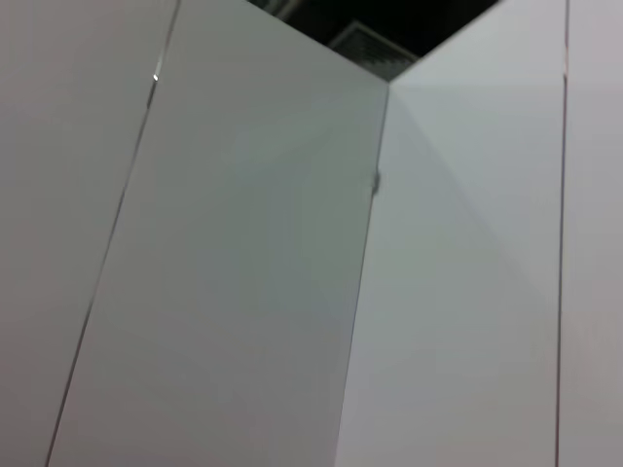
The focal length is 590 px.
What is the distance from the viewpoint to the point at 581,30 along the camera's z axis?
28.94 inches

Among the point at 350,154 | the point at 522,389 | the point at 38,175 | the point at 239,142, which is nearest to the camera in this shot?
the point at 522,389

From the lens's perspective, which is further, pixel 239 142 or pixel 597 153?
pixel 239 142

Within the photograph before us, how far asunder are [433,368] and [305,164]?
39.1 cm

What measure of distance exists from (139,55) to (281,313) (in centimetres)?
42.3

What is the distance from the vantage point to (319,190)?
0.975 meters

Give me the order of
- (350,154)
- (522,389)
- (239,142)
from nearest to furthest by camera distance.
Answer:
(522,389), (239,142), (350,154)

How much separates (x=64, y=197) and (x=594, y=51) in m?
0.665

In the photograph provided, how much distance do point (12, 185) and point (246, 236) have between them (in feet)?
1.030

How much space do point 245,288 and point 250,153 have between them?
211mm

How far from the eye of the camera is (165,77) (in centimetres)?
85.4

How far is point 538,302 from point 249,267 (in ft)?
1.335

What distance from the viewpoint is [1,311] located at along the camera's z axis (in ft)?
2.219

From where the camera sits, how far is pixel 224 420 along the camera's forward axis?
2.622 feet

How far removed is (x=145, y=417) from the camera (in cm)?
74.2

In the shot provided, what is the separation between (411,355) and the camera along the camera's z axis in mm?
814

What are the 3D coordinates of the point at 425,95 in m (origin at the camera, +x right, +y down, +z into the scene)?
(0.184, -0.239, 1.010)

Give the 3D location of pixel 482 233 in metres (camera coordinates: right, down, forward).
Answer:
(0.214, -0.002, 0.770)

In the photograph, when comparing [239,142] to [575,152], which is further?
[239,142]

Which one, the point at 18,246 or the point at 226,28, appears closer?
the point at 18,246

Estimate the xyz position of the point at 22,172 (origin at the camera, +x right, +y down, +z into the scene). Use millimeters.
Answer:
(-356, -76, 719)

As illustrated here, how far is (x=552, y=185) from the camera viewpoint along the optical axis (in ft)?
2.266

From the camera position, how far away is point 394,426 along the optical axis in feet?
2.616
